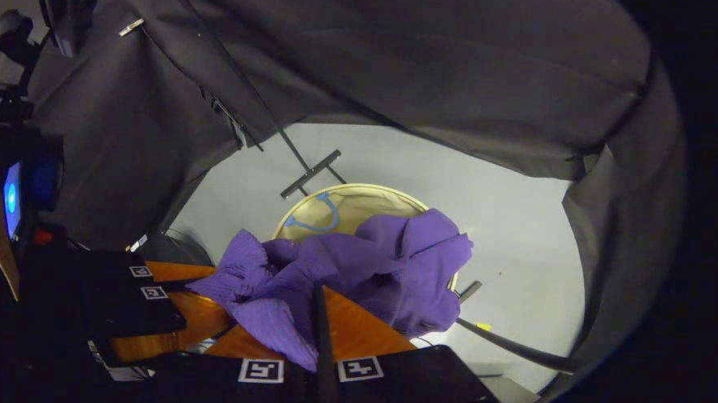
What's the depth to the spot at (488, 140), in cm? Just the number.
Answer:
88
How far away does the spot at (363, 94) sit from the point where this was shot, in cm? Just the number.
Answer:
89
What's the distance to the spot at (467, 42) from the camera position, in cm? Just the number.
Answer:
52
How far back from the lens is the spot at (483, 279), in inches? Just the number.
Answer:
31
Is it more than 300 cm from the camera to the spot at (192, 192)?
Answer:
no
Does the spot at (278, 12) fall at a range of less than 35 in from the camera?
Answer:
yes
